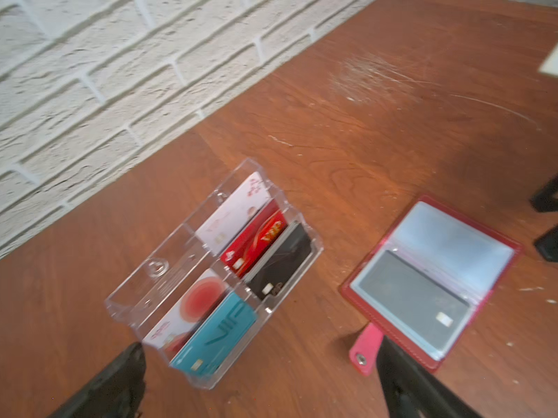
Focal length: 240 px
With pixel x increasing to the right, is the dark grey credit card seen at <411, 296>'s x-coordinate minus the image centre's x positive or negative?
Positive

To place a cup beside the red VIP card seen at <256, 242> on the side away from the dark grey credit card seen at <411, 296>, should it go left or right of the red VIP card seen at <256, 242> in the image?
Left

